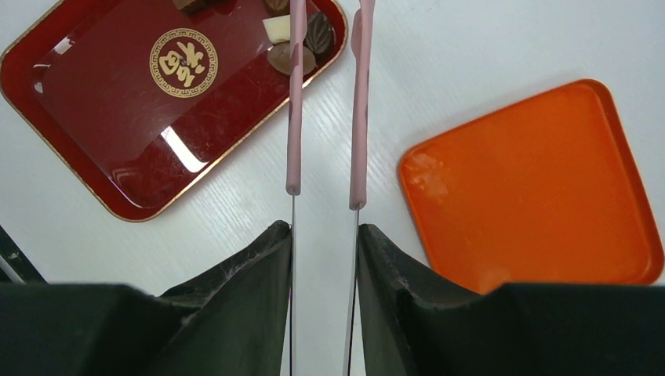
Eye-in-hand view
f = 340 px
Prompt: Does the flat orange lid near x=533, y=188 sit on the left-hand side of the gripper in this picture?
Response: No.

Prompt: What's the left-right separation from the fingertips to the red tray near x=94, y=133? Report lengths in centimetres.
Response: 19.2 cm to the left.

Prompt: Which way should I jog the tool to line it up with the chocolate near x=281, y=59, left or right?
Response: Left.

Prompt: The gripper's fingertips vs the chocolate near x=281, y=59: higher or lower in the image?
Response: Lower.

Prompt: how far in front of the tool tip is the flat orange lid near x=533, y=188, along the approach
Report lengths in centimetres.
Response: 10.0 cm.

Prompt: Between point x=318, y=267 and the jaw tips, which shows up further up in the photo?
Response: The jaw tips.

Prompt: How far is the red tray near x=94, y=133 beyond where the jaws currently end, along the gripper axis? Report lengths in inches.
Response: 5.1 in.

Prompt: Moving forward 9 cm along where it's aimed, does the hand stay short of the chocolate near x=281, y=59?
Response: Yes.

